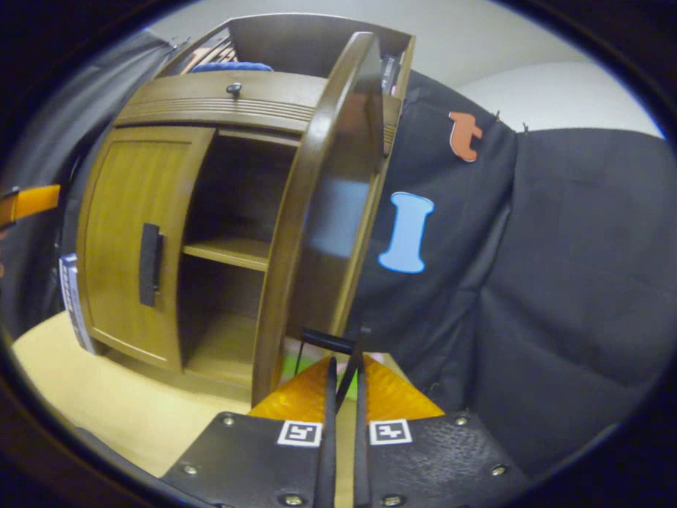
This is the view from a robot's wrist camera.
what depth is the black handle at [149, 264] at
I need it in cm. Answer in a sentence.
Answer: The camera's distance to the black handle at [149, 264] comes out to 26.7 cm.
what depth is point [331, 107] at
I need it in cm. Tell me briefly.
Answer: The camera's distance to point [331, 107] comes out to 9.8 cm.
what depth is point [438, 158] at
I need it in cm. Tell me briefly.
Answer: The camera's distance to point [438, 158] comes out to 75.5 cm.
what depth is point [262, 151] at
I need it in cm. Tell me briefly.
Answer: The camera's distance to point [262, 151] comes out to 37.0 cm.
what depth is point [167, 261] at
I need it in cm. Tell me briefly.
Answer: The camera's distance to point [167, 261] comes out to 29.6 cm.
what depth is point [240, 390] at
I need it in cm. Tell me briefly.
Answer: The camera's distance to point [240, 390] comes out to 43.7 cm.
